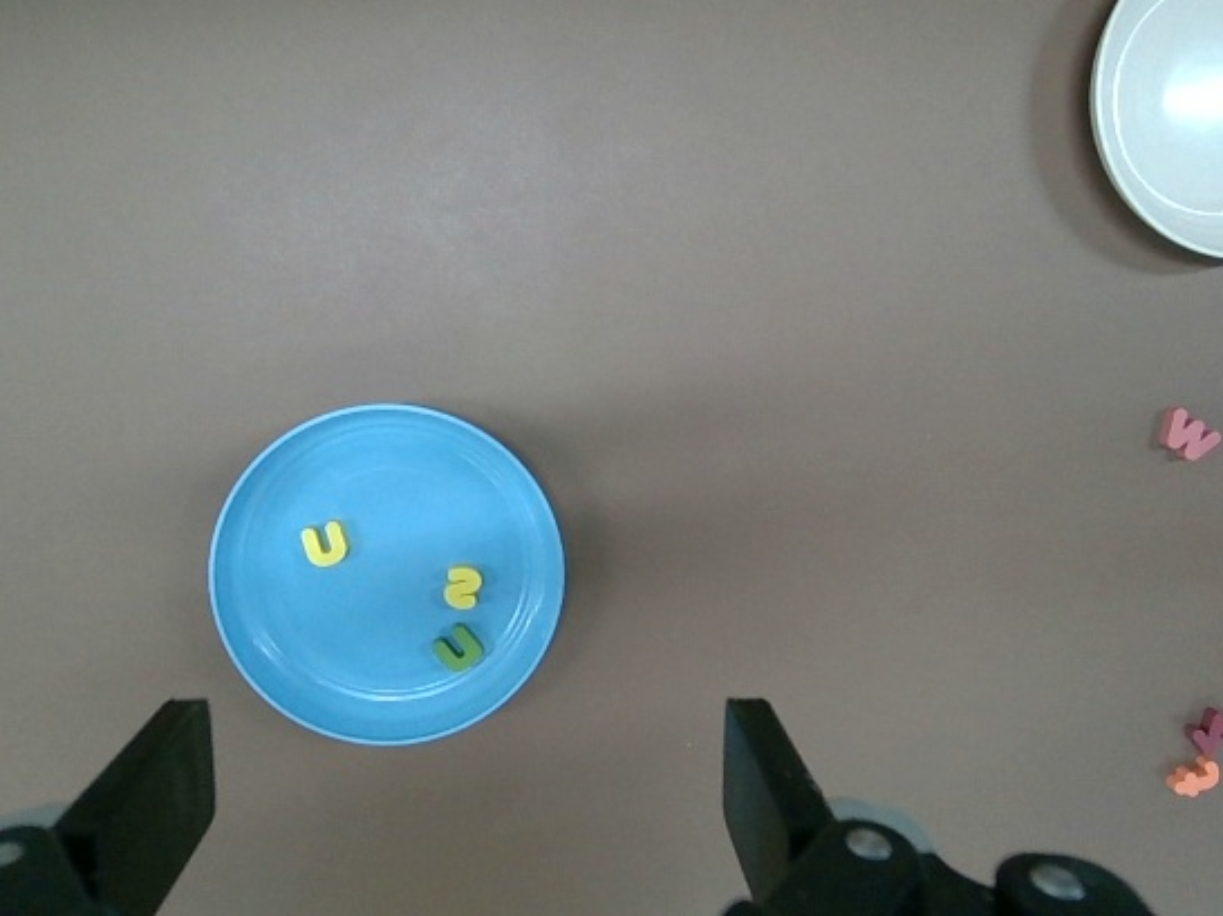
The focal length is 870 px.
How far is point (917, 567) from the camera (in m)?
0.533
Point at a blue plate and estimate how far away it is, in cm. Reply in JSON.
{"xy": [332, 641], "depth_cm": 50.7}
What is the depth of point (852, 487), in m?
0.524
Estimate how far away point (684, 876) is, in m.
0.544
